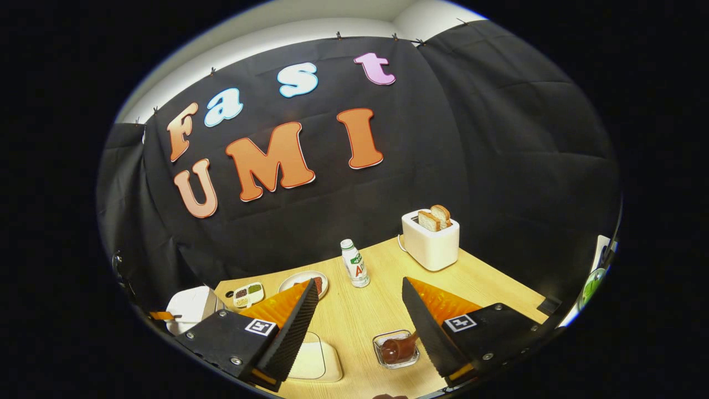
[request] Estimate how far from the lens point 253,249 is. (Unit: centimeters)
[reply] 77.6
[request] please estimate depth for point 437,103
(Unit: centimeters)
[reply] 74.7
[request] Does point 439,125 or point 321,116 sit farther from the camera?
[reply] point 439,125
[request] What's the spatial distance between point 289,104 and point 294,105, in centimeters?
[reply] 2.5
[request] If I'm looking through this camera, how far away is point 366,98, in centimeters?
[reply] 69.1
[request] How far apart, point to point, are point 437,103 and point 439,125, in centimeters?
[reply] 15.5
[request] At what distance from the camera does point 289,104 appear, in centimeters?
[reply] 63.2
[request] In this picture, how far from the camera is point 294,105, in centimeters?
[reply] 63.8
